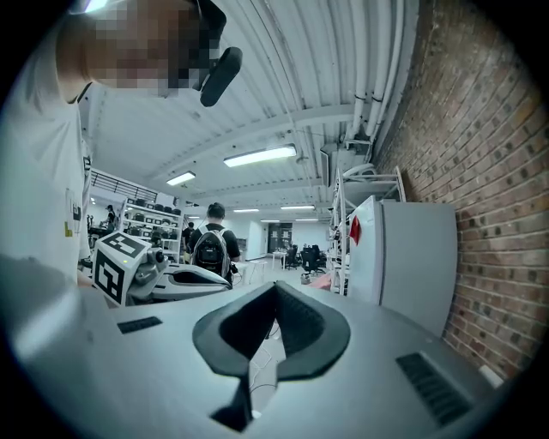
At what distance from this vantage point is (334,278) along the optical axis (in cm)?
172.6

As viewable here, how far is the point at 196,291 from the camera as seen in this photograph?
13.2 cm

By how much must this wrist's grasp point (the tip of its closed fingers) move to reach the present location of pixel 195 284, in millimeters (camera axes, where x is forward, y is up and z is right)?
(38, -34, -99)

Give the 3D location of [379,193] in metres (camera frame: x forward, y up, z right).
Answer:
(1.188, 0.284, 1.157)

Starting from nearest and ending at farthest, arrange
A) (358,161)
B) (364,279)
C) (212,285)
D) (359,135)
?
(212,285), (364,279), (359,135), (358,161)

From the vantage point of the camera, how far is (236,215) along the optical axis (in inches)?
182.05

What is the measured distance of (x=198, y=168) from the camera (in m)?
2.738

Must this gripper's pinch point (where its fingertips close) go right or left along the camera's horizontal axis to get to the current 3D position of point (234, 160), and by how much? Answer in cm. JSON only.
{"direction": "left", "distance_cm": 64.4}

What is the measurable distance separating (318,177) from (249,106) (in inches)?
88.81

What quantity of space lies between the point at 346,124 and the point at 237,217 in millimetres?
4171

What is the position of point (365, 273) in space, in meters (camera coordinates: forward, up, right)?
(0.544, -0.279, 0.458)

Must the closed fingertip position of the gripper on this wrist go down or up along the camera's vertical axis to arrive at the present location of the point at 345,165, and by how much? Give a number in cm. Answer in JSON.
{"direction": "up", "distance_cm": 93.7}

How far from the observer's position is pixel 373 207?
1.618ft

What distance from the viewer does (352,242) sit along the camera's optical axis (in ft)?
2.753

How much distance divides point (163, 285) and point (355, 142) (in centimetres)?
195.4

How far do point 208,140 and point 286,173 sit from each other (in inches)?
69.98

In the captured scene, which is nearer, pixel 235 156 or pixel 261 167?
pixel 235 156

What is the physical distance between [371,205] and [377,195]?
41.58 inches

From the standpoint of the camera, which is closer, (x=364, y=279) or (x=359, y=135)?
(x=364, y=279)

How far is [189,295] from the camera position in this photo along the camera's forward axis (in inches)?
4.92

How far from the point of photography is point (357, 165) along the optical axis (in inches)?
71.05

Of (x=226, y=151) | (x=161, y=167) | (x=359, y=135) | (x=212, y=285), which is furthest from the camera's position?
(x=161, y=167)

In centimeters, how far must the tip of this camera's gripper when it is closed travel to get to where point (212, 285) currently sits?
9.8

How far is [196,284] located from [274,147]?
181.1 cm

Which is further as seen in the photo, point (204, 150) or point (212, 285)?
point (204, 150)

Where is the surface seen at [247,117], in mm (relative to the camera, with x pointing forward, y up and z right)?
(1491, 1394, -382)

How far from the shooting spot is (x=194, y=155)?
198.1 centimetres
